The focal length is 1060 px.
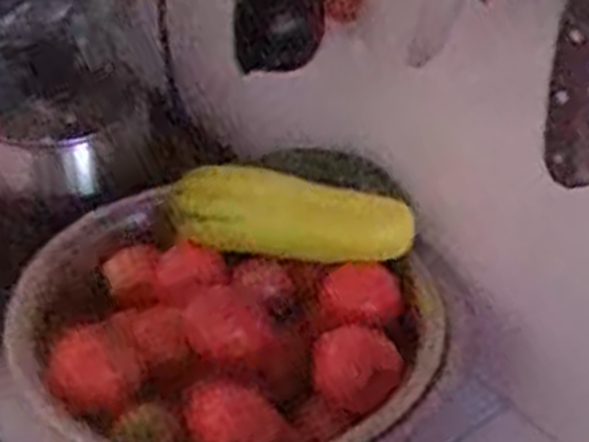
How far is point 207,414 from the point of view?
799 millimetres

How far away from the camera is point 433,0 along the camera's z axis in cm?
72.9

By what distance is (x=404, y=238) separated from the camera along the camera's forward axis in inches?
34.44

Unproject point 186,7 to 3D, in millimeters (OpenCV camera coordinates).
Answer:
(-129, -254, 1260)

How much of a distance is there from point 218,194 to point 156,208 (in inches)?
2.33

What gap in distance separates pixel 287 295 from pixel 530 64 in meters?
0.280

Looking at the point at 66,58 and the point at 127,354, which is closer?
the point at 127,354

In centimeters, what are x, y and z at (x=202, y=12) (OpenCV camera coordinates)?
(-11.2, -25.2, 128.6)

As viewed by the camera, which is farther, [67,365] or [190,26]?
[190,26]

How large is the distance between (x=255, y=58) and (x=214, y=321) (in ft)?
0.708

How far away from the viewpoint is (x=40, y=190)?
1.102 metres

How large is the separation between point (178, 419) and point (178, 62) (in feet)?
2.174

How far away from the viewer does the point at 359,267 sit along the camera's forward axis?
2.904ft

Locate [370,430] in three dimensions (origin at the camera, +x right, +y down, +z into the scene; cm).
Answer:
(5.3, 14.7, 74.3)

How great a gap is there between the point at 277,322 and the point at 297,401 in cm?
7.3

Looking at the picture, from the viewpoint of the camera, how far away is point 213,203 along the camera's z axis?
900mm

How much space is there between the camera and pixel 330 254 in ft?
2.920

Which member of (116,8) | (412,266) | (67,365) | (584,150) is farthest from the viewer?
(116,8)

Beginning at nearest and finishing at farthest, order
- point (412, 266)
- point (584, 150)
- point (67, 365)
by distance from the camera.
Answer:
point (584, 150) → point (67, 365) → point (412, 266)

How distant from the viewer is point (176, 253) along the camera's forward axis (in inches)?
35.70

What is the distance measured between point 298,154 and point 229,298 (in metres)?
0.136

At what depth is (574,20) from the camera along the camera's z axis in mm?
598

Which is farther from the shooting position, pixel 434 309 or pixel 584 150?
pixel 434 309
